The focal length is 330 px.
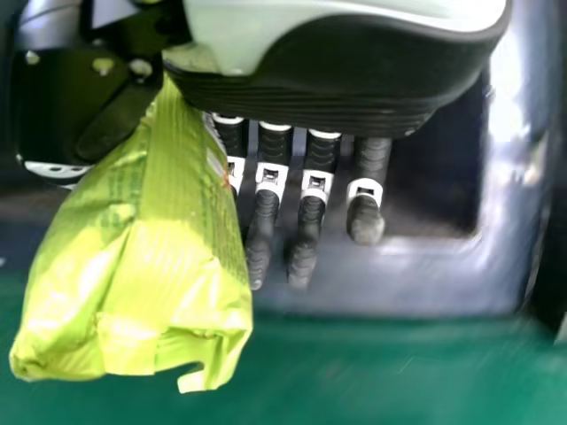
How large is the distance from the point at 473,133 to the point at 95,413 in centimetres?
19.3

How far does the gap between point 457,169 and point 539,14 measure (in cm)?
9.4

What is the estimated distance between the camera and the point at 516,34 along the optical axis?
0.124m

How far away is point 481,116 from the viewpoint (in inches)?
5.27

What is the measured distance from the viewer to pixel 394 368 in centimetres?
11.5

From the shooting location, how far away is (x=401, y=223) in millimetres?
145

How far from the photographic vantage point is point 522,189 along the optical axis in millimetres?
134

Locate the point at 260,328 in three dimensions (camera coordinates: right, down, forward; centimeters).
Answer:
(-1.6, 6.2, 13.8)

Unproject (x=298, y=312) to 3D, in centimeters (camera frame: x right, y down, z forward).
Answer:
(0.1, 5.8, 14.9)

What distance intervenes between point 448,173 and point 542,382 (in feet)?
0.340

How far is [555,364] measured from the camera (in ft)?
0.329

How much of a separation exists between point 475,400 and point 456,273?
0.062m

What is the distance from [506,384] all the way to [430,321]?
5.0 cm

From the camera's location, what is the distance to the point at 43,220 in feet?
0.494

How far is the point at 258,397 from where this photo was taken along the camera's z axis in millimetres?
101

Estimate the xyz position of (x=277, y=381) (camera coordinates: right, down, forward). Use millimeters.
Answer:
(-7, 72, 109)

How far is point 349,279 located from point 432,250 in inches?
1.63

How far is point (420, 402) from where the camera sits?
0.318 ft
